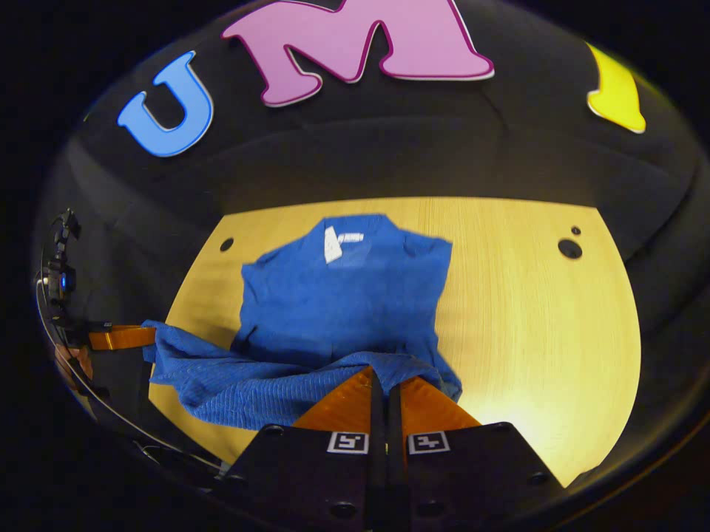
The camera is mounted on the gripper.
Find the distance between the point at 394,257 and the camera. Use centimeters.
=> 41.2 cm
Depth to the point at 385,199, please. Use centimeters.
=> 54.5 cm
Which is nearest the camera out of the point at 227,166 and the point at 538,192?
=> the point at 538,192
